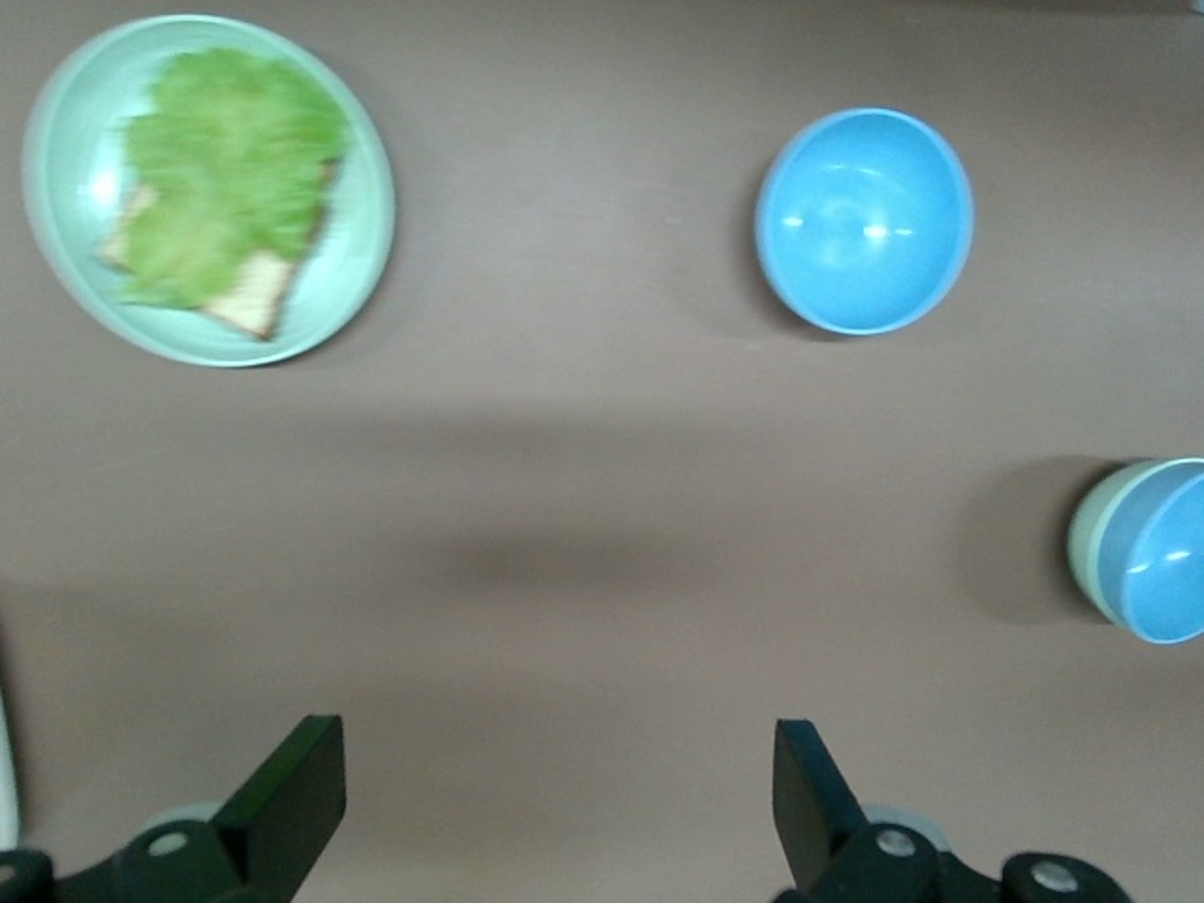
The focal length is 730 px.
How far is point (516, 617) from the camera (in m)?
0.521
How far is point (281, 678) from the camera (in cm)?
51.1
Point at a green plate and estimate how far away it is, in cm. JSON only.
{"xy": [78, 174], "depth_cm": 42.7}
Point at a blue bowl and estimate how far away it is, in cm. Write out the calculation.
Pixel: (868, 205)
Endpoints: (864, 110), (864, 333)
Span in the image = 333 - 110 = 223 px
Physical span ≈ 13.8 cm
Depth = focal length * physical span / span in the image = 730 * 13.8 / 223 = 45.2 cm
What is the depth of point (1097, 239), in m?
0.516
